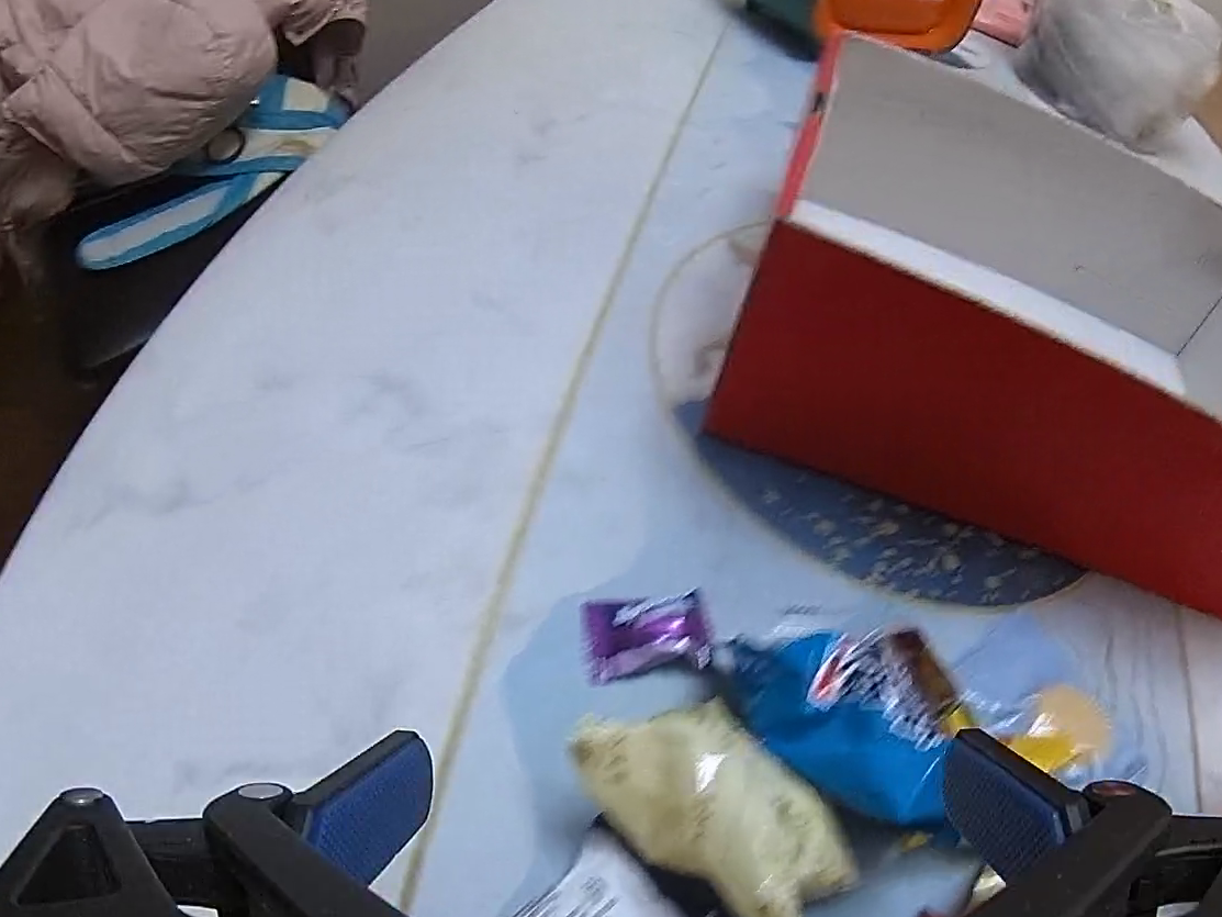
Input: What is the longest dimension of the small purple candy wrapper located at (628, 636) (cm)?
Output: 4 cm
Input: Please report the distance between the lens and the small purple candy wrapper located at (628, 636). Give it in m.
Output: 0.27 m
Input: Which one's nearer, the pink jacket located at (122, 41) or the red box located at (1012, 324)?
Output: the red box
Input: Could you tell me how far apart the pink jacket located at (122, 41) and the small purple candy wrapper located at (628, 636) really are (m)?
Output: 0.86 m
